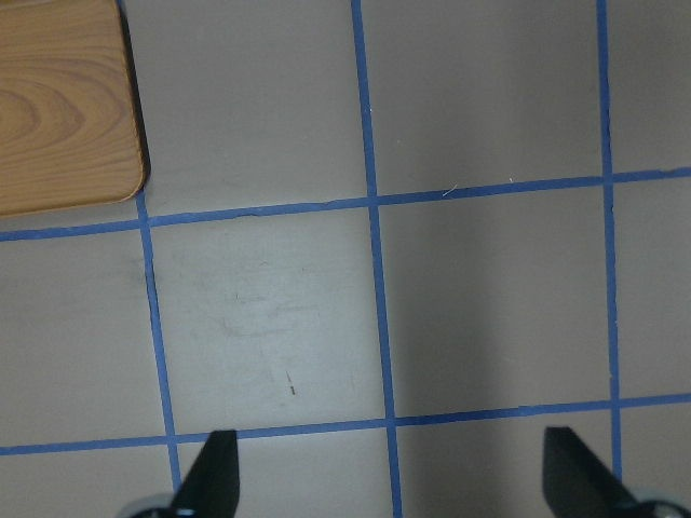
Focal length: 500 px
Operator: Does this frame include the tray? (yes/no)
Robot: yes
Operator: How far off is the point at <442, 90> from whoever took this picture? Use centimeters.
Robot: 50.6 cm, roughly.
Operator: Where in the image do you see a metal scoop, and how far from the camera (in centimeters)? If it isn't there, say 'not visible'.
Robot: not visible
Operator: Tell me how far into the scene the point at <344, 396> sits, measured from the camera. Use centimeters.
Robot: Maybe 54.1 cm.
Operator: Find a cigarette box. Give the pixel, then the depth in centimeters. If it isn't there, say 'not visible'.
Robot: not visible
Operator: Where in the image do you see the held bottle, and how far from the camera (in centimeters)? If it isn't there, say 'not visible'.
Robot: not visible
